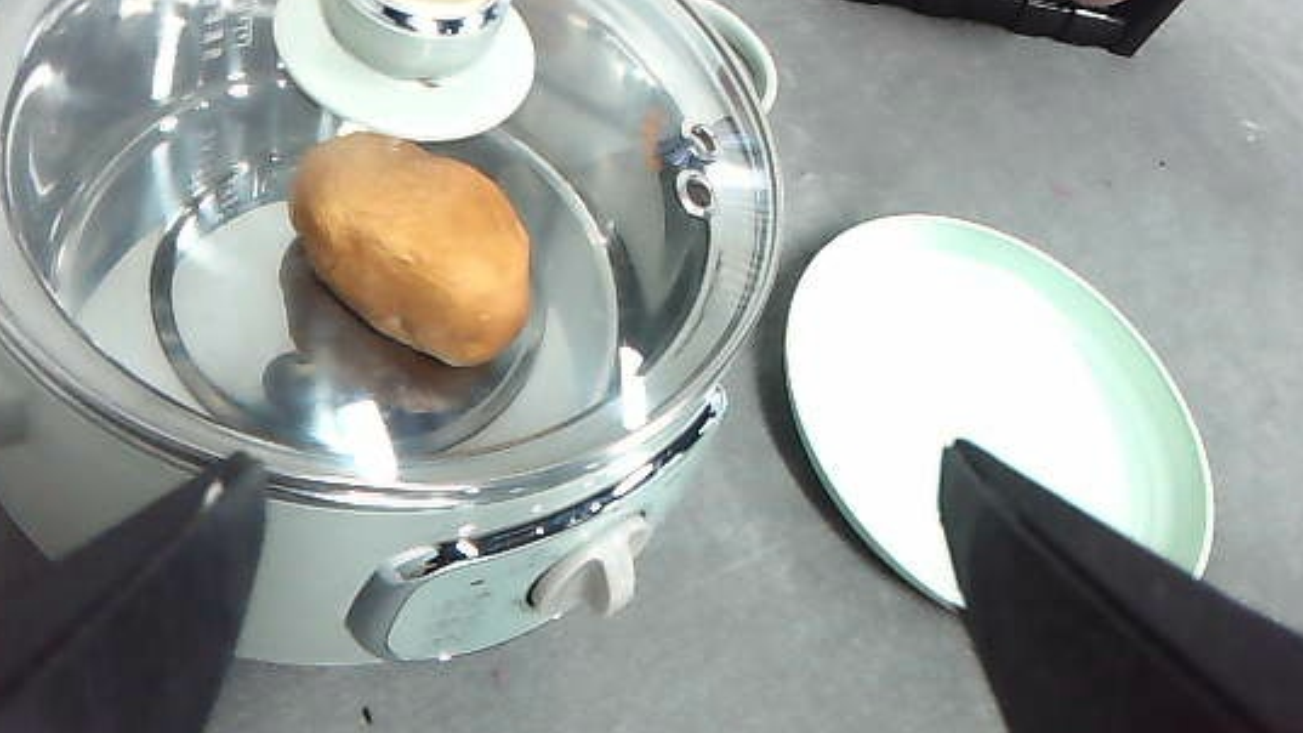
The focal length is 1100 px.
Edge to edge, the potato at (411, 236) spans eighty-four millimetres.
